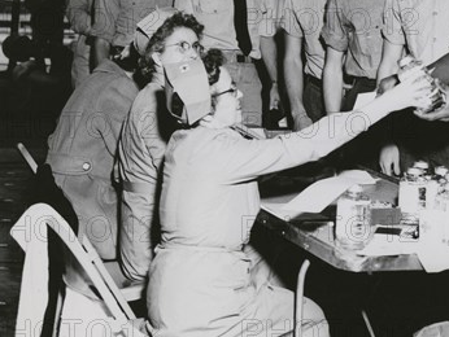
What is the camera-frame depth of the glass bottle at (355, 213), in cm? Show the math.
Opposite edges: (353, 185), (352, 251)
True size parallel to the image plane ≈ 21.6 cm
Size in pixels = √((353 − 352)² + (251 − 185)²) = 66 px
Focal length ≈ 980 px
Depth = focal length × true size ÷ size in pixels = 980 × 21.6 ÷ 66 = 320.7 cm
